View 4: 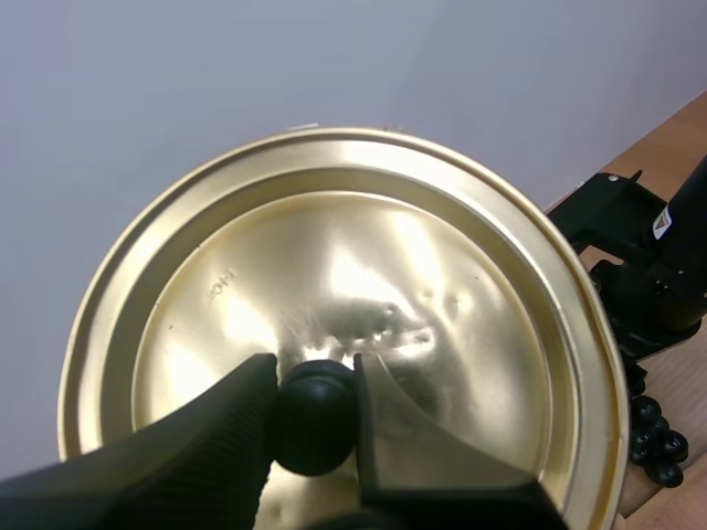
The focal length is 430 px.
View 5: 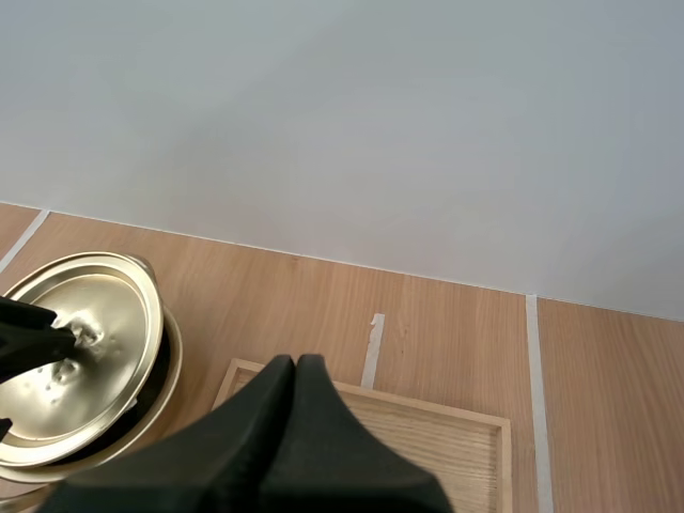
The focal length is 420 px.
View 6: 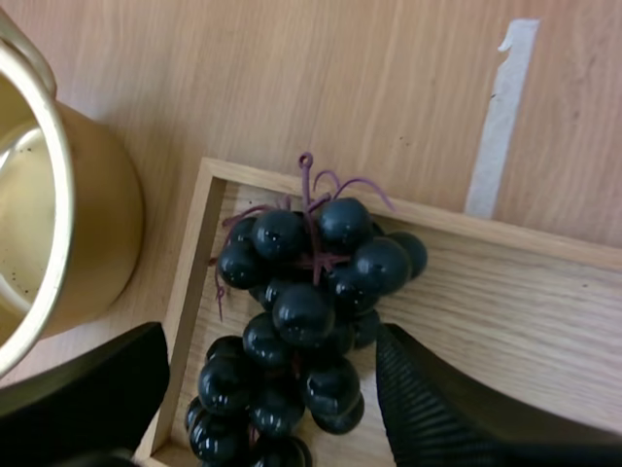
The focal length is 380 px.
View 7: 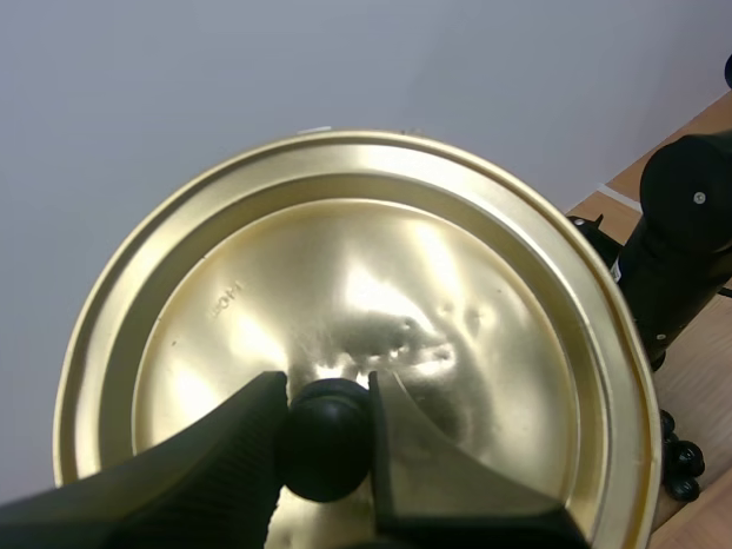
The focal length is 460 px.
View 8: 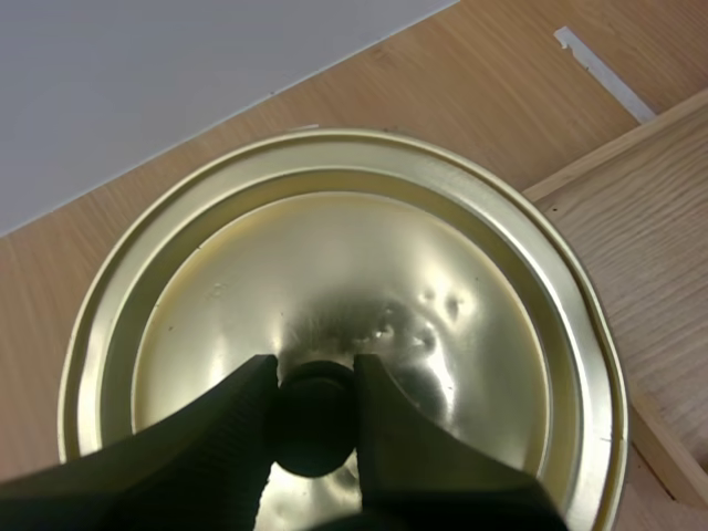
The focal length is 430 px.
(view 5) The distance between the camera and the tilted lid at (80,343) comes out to 332 mm.
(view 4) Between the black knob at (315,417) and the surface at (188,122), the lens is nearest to the black knob at (315,417).
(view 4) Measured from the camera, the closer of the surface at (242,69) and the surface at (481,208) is the surface at (481,208).
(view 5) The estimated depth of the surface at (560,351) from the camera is 424 mm.
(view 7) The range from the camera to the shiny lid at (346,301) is 145 mm.
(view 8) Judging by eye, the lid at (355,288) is 141 mm from the camera.
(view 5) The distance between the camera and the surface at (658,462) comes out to 363 mm.
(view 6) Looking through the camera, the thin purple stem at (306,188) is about 162 mm away.
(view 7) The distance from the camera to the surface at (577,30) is 428 mm.
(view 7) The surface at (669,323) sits 274 mm from the camera.
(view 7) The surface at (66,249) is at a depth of 312 mm.
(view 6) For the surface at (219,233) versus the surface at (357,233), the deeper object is the surface at (219,233).
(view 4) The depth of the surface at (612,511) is 119 mm.
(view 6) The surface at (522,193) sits 165 mm from the camera.
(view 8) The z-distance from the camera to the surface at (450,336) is 137 mm.
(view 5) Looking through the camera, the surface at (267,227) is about 468 mm away.
